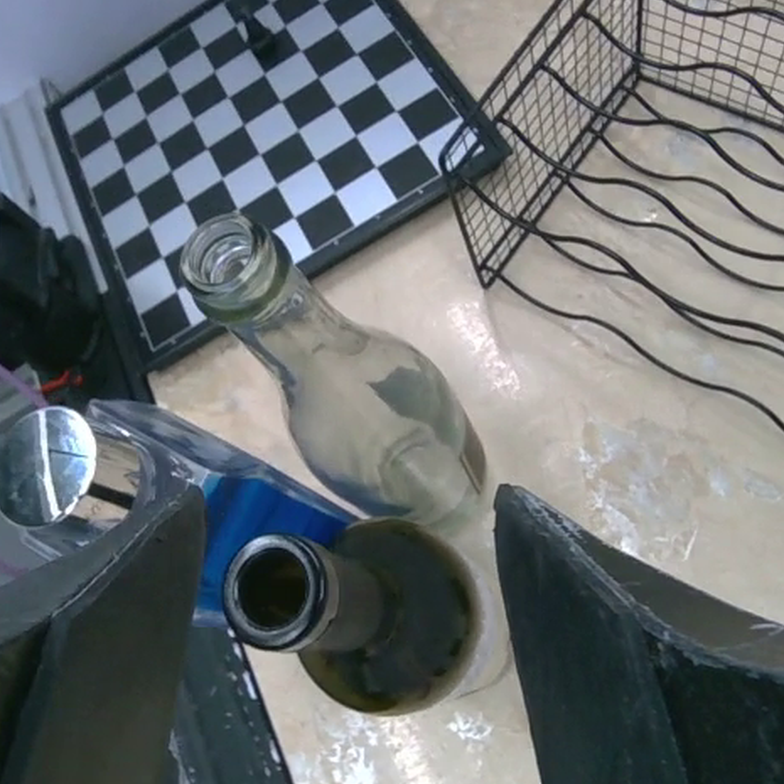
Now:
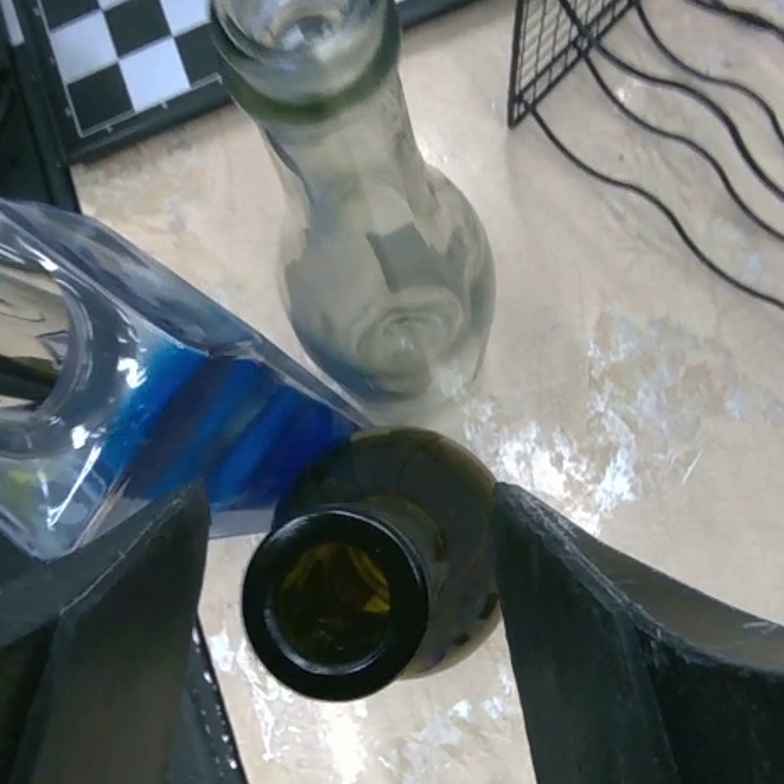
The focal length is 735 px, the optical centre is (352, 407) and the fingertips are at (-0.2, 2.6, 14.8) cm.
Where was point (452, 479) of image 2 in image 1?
[412, 552]
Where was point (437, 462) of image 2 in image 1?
[401, 542]
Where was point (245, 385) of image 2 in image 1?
[256, 496]
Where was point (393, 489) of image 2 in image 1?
[366, 556]
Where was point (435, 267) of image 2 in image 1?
[397, 405]
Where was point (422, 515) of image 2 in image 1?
[383, 572]
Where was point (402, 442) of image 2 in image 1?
[382, 528]
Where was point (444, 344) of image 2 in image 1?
[429, 465]
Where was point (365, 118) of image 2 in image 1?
[291, 310]
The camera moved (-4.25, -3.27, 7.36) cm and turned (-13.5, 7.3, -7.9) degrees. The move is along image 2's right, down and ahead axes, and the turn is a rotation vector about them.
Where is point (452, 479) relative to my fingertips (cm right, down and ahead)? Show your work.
Same point in image 1: (412, 552)
Lens distortion: small
Corrected for the turn = (412, 552) rotated by (13.5, -7.3, 7.9) degrees = (310, 378)
Shift in x = 310 - 452 = -142 px
Pixels from centre = 310 - 352 = -42 px
Depth = (focal length * move right - pixels from centre * move ahead) / shift = (735 * (-4.25) - (-42) * 7.36) / (-142) = (-3123.75 - (-309.12)) / (-142) = -2814.63 / (-142) = 19.8 cm
Right of the camera = (x - centre x) * depth / focal length = (452 - 352) * 19.8 / 735 = 2.7 cm
Down from the camera = (y - centre y) * depth / focal length = (479 - 407) * 19.8 / 735 = 1.9 cm
Offset = (right, down, depth) - fingertips = (2.7, 1.9, 19.8) - (-0.2, 2.6, 14.8) = (2.9, -0.7, 5.0) cm
Would the fingertips close on that exact spot? no
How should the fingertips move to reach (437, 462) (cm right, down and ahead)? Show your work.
Same point in image 1: (401, 542)
Lens distortion: small
Corrected for the turn = (401, 542) rotated by (13.5, -7.3, 7.9) degrees = (300, 367)
Shift in x = 300 - 437 = -137 px
Pixels from centre = 300 - 352 = -52 px
Depth = (focal length * move right - pixels from centre * move ahead) / shift = (735 * (-4.25) - (-52) * 7.36) / (-137) = (-3123.75 - (-382.72)) / (-137) = -2741.03 / (-137) = 20.0 cm
Right of the camera = (x - centre x) * depth / focal length = (437 - 352) * 20.0 / 735 = 2.3 cm
Down from the camera = (y - centre y) * depth / focal length = (462 - 407) * 20.0 / 735 = 1.5 cm
Offset = (right, down, depth) - fingertips = (2.3, 1.5, 20.0) - (-0.2, 2.6, 14.8) = (2.5, -1.1, 5.2) cm
Would the fingertips close on that exact spot? no
